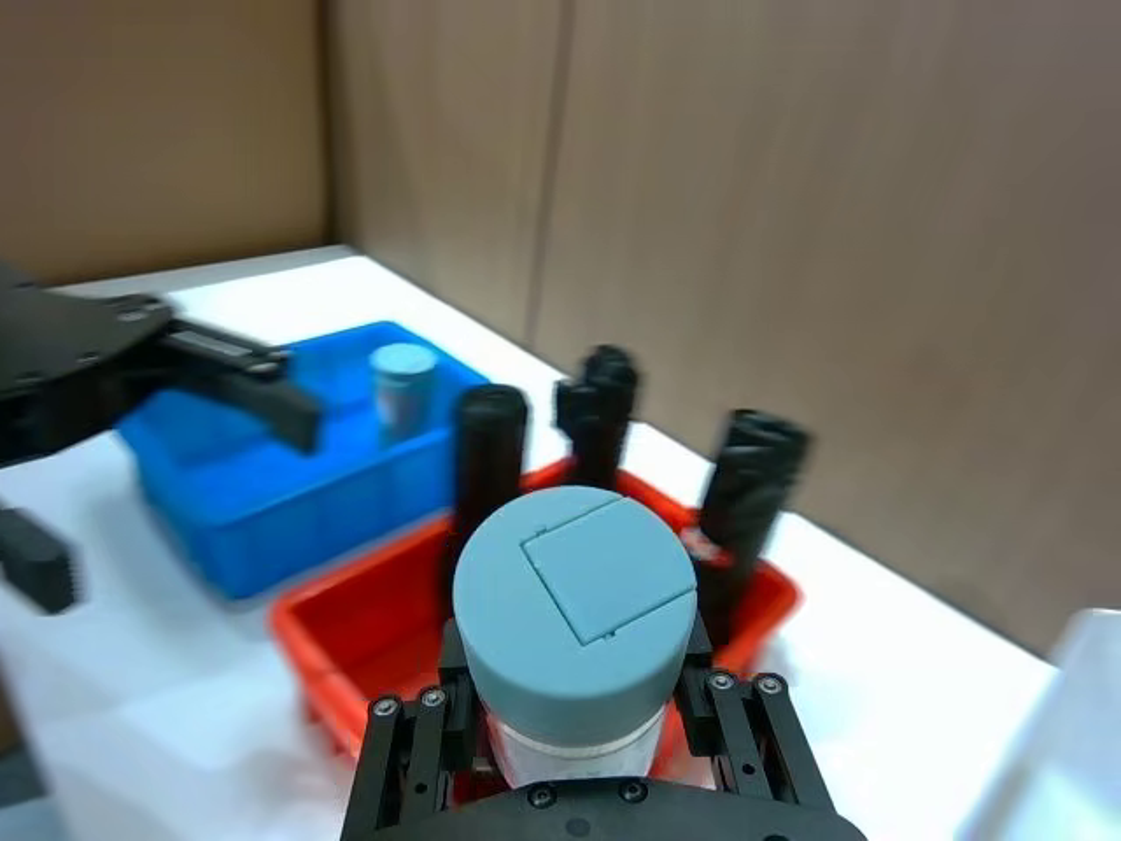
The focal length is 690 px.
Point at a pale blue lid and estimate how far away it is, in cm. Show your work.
Pixel: (573, 596)
Endpoints: (575, 487), (575, 743)
Size in the image = 743 - 487 = 256 px
Real size ≈ 4.8 cm
Distance = focal length * real size / size in the image = 690 * 4.8 / 256 = 12.9 cm
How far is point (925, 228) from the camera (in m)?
0.439
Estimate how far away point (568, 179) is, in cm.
63.7
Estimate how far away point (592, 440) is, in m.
0.413
